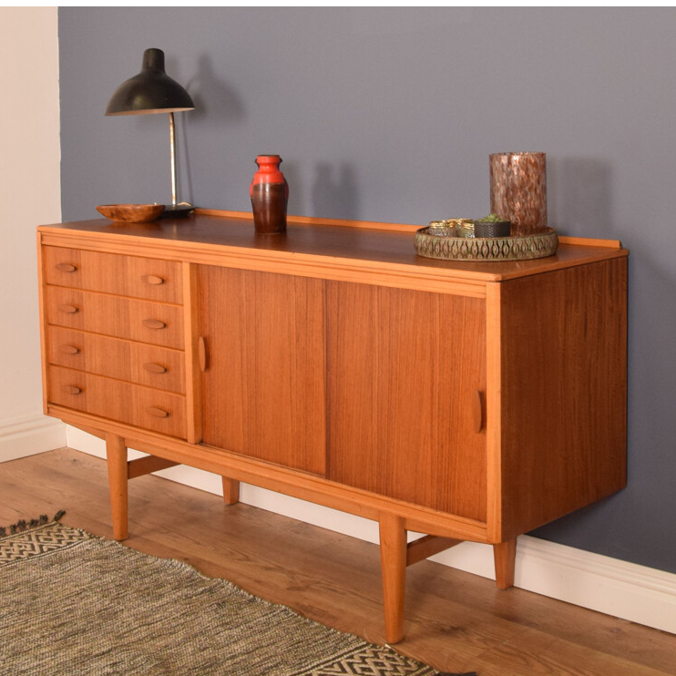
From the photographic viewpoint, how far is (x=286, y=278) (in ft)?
7.11

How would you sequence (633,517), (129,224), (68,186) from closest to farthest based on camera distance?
1. (633,517)
2. (129,224)
3. (68,186)

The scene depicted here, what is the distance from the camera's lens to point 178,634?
2.16 metres

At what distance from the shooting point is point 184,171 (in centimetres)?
305

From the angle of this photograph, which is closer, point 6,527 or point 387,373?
point 387,373

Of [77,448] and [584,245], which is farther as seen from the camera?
[77,448]

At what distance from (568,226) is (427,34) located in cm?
59

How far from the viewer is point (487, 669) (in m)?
2.01

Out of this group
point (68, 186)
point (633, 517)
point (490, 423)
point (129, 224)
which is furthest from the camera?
point (68, 186)

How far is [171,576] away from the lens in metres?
2.45

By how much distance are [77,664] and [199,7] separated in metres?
1.88

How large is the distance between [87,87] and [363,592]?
195 cm

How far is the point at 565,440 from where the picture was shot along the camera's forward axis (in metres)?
2.02

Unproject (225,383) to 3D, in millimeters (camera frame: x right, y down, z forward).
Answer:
(-270, 108, 2357)

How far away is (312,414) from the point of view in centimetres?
218

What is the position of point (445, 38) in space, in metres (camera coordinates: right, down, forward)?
(0.26, -0.71, 2.36)

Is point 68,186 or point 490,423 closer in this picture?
point 490,423

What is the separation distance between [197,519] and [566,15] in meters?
1.69

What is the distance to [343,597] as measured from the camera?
2.35m

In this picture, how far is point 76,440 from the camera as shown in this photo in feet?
11.6

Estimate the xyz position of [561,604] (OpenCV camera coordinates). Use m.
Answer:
(0.52, 0.62, 2.30)

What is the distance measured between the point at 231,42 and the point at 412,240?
94 centimetres

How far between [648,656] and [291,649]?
746 mm
